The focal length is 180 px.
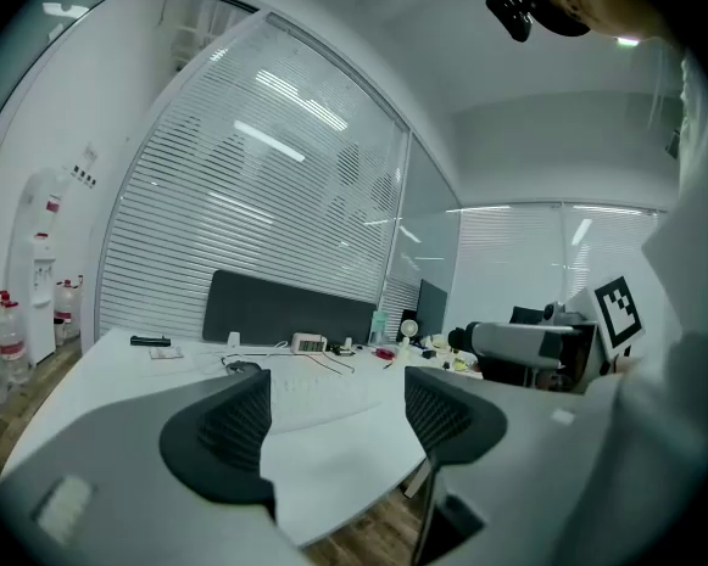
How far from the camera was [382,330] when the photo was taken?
1054mm

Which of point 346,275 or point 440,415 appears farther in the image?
point 346,275

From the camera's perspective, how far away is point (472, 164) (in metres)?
2.04

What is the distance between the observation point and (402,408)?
447 mm

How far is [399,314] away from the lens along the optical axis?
1.25 metres

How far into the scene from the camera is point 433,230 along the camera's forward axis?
60.64 inches

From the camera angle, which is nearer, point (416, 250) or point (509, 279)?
point (416, 250)

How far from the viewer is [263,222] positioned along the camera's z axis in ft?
2.01

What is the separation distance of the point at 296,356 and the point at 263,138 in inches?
33.47

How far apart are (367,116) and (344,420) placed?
1.47 metres

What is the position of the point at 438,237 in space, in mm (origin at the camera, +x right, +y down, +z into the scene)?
(790, -422, 1624)

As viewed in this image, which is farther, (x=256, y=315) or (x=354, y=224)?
(x=354, y=224)

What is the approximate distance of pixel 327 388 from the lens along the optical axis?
0.44m

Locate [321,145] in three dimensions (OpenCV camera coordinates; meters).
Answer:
(-0.149, -0.649, 0.736)

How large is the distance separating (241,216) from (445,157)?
2.20 m

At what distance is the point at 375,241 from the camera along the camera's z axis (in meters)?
1.05

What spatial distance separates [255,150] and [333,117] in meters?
0.49

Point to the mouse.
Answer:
(246,365)
